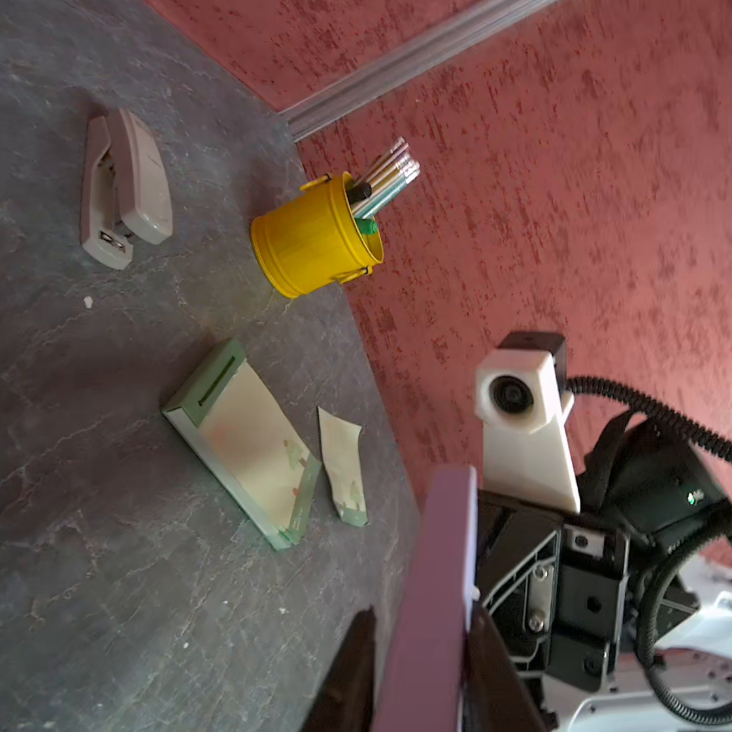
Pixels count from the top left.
**How far is the loose page beyond where the jaws currently end, along the gripper axis? Use a full sentence.**
Looking down the gripper's axis, the fingertips are behind the loose page by 352 mm.

**is the loose page left of the jaws**
Yes

